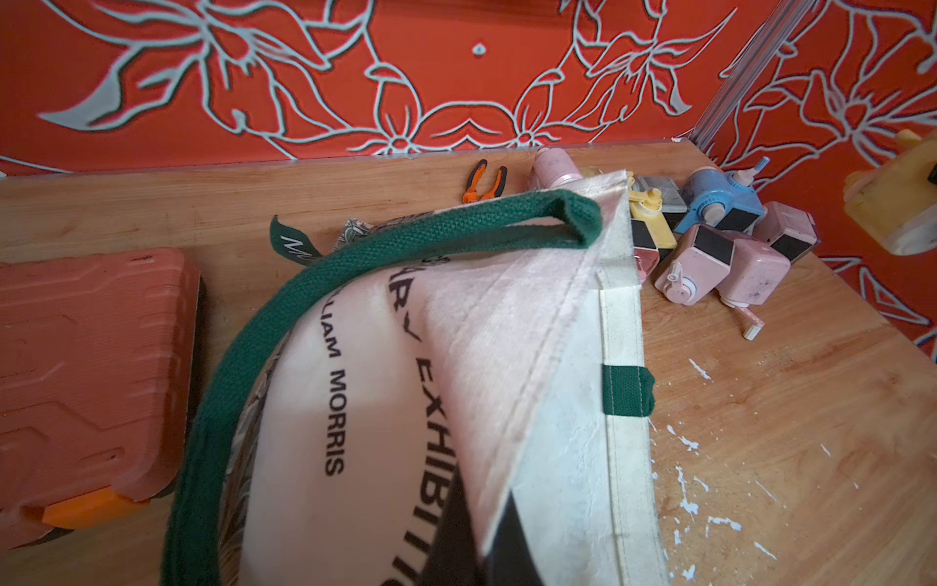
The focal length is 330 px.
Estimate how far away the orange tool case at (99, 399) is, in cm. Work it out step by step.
Physical size ≈ 19.0 cm
Edges: (99, 255), (99, 523)
Apparent size = 523 - 255 = 268 px
Distance from the camera = focal length × physical size / apparent size = 330 × 19.0 / 268 = 23.4 cm
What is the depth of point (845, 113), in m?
0.55
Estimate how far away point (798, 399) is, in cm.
37.8
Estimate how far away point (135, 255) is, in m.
0.28
